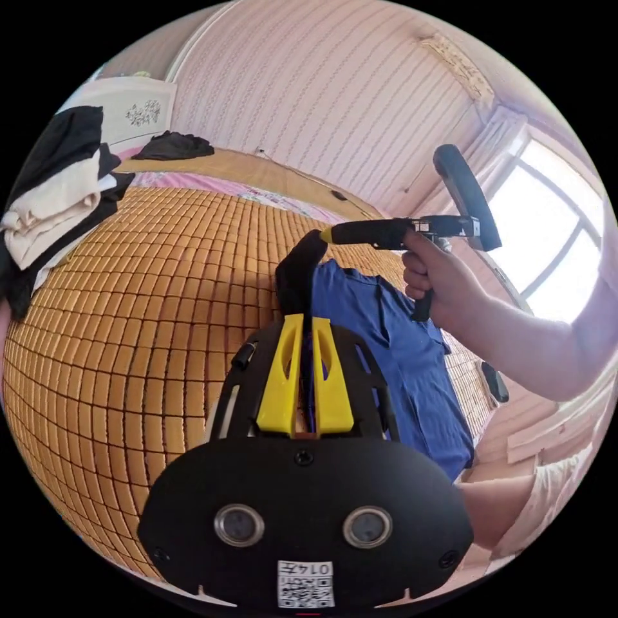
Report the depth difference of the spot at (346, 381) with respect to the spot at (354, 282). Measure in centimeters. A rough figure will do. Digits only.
-43
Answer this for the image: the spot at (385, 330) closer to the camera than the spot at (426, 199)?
Yes
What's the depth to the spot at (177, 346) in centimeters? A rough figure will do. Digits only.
21
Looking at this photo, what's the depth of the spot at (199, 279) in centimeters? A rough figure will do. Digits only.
29
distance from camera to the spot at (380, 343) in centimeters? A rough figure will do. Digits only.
41
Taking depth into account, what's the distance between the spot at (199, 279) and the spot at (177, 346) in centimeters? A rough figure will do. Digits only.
13
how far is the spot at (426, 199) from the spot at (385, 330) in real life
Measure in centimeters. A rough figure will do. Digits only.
220
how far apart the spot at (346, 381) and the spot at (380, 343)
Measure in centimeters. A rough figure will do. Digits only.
37
